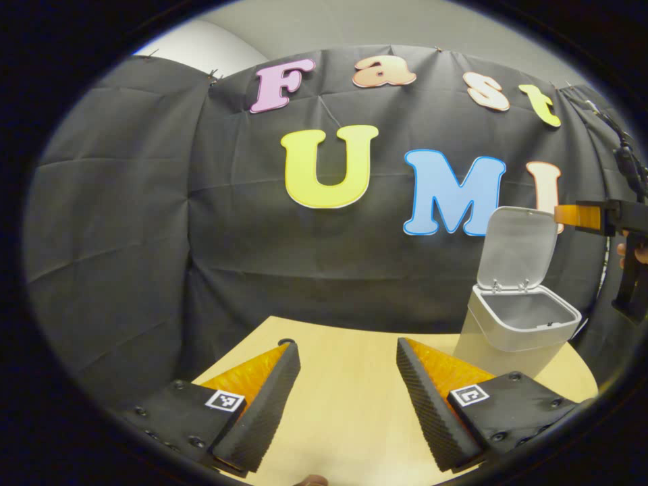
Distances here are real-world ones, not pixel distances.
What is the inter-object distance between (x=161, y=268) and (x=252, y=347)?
21.17 inches

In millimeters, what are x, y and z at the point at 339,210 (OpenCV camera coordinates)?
(52, -122, 711)

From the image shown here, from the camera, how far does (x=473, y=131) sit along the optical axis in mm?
532

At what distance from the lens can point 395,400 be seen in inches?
14.10

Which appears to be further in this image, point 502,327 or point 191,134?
point 191,134

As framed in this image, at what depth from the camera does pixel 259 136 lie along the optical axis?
0.778 m

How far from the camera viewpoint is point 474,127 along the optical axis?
527 millimetres

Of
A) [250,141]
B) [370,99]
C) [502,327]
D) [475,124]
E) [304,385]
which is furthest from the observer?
[250,141]

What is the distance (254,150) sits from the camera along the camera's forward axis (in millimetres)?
786

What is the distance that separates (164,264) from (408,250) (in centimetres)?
96.4

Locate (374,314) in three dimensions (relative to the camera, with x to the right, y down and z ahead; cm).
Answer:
(17.8, 28.8, 71.4)

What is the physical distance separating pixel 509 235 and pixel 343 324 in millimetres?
642

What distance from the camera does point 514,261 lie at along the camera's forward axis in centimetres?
34.2

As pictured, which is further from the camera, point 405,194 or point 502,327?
point 405,194

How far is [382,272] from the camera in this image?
69.2cm

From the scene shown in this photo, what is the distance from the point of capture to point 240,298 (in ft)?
2.786

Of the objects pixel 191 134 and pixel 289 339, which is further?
pixel 191 134

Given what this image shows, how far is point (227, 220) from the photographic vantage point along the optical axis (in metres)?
0.832

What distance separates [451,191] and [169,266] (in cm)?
113.8

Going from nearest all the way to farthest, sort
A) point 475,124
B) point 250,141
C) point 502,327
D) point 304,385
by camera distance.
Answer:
point 502,327 < point 304,385 < point 475,124 < point 250,141

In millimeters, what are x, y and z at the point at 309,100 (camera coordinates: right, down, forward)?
(-75, -664, 710)

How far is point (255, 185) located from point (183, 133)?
21.67 inches

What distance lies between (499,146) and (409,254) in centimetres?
57.9
